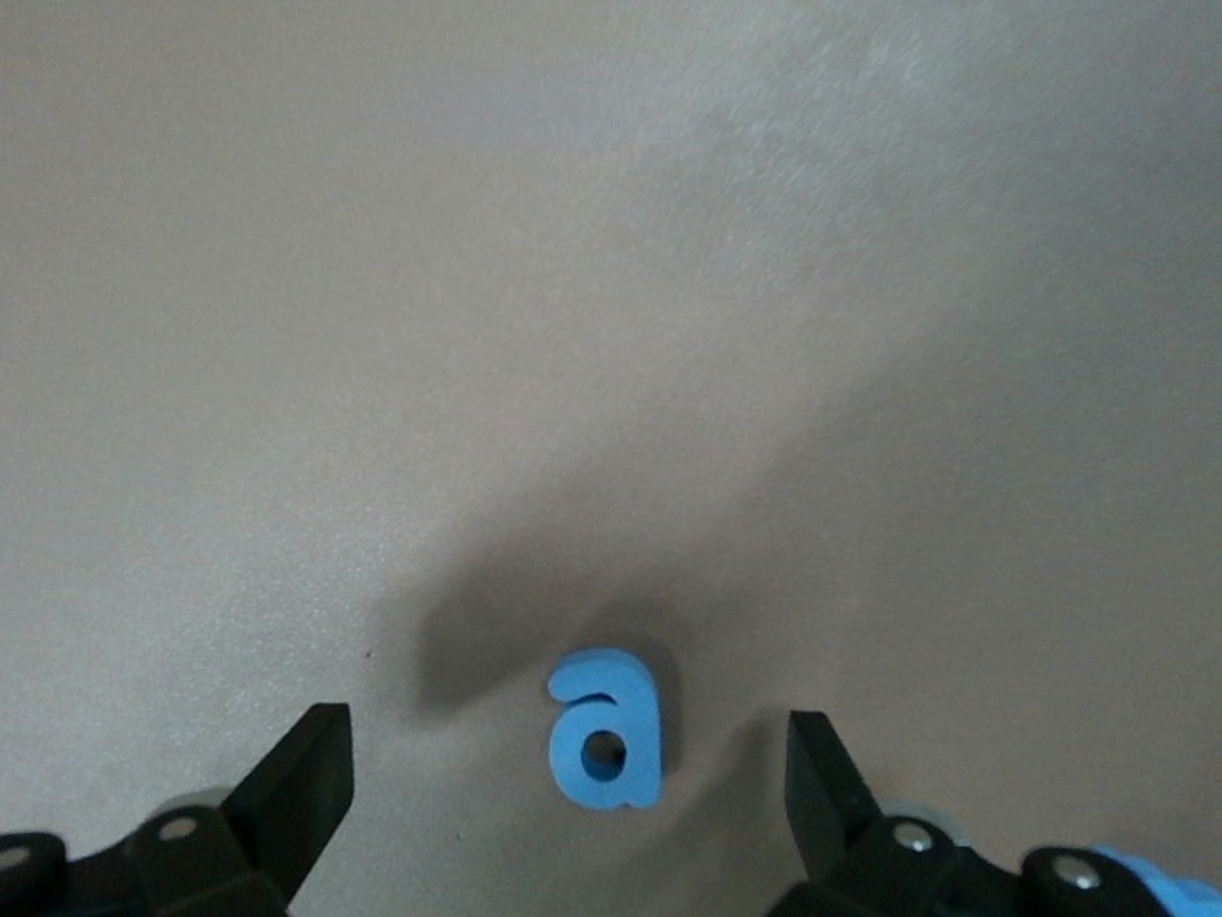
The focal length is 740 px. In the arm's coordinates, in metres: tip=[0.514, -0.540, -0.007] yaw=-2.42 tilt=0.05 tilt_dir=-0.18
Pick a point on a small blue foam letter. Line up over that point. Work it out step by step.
Small blue foam letter: pixel (604, 688)
Going straight down, the gripper lands at: (570, 746)
Offset right in the image ≈ 0.008 m
Offset up in the image ≈ 0.015 m
Image right, in the arm's axes = (cos(yaw), sin(yaw)) = (cos(-2.42), sin(-2.42)) = (-0.751, -0.661)
Image up, in the arm's axes = (-sin(yaw), cos(yaw)) = (0.661, -0.751)
Move = offset right × image right + offset up × image up = 0.008 × (-0.751, -0.661) + 0.015 × (0.661, -0.751) = (0.004, -0.017) m
Target = tip + move = (0.514, -0.540) + (0.004, -0.017) = (0.518, -0.557) m
Distance to move = √(0.004² + (-0.017)²) = 0.017 m
Lined up before moving (within 0.02 m)? 0.017 < 0.02, so yes
